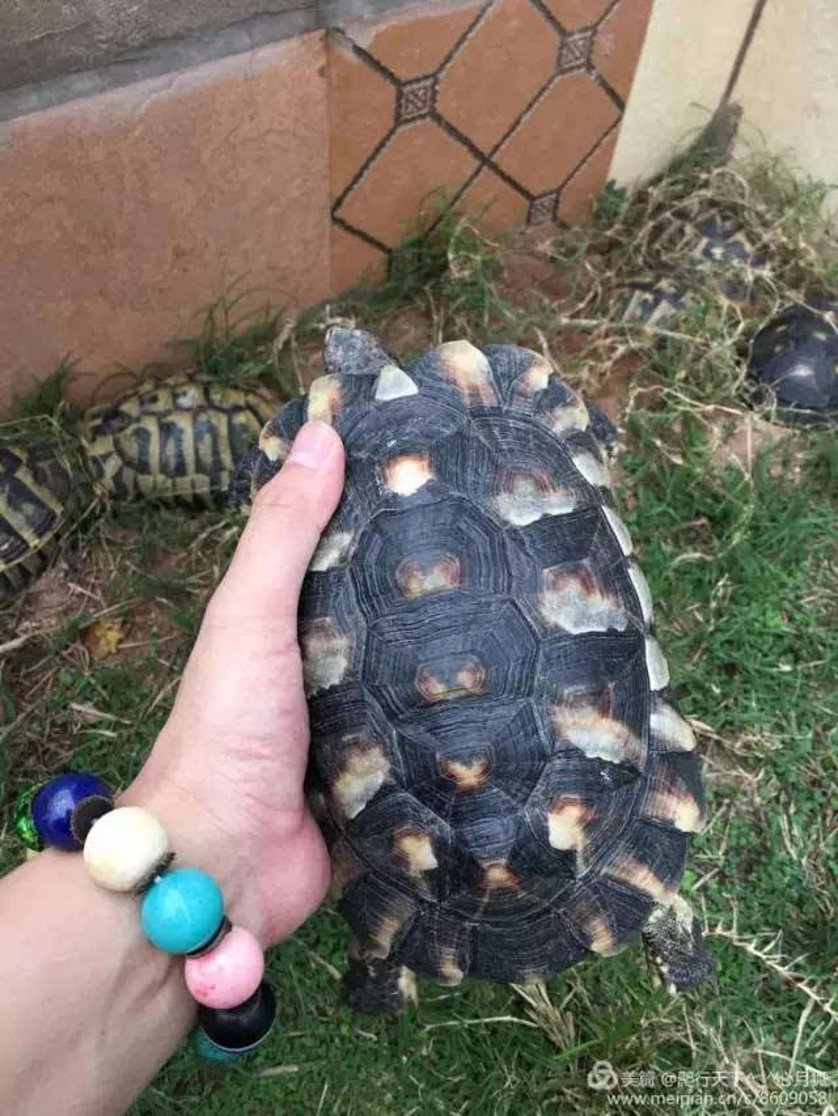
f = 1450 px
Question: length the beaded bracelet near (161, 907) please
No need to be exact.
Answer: about 8 centimeters

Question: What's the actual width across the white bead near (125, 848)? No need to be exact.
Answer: about 2 centimeters

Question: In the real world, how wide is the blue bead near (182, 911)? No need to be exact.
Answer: about 2 centimeters

